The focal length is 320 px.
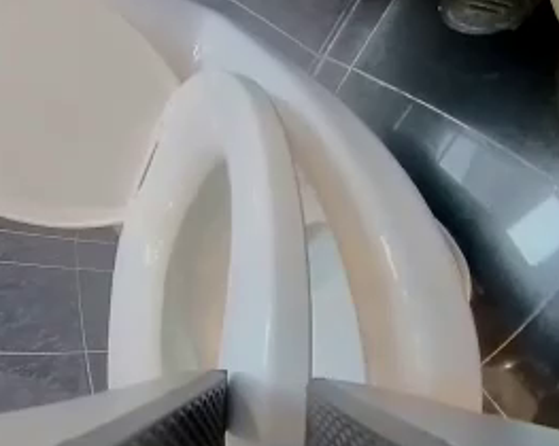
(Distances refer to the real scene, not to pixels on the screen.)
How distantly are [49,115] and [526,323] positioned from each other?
727mm

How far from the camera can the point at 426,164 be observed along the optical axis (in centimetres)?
54.6

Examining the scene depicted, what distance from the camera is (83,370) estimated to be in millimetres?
536

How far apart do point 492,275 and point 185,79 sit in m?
0.528

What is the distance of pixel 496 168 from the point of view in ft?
1.499

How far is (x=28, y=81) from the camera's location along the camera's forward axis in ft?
1.064

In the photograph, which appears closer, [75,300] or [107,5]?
[107,5]

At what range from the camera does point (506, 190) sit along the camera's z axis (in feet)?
1.450

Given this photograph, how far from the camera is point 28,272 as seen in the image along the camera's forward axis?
2.014 feet

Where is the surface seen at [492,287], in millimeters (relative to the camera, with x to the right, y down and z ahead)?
(328, 101, 444)

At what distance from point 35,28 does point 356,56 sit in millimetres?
630

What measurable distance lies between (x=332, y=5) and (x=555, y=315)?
76.4 cm

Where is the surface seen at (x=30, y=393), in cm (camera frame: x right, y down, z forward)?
(-43.2, 30.5, 44.0)

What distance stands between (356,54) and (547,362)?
2.295 ft

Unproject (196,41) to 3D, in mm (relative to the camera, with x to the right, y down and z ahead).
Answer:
(-115, -254, 403)

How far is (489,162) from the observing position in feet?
1.524

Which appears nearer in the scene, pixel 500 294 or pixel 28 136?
pixel 28 136

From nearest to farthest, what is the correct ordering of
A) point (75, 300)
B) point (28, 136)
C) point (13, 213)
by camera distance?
point (28, 136) < point (13, 213) < point (75, 300)

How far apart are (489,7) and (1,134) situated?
82.9 cm

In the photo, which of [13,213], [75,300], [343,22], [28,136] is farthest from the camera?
[343,22]

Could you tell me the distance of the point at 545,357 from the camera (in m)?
0.370

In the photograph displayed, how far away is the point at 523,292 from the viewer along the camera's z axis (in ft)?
1.337
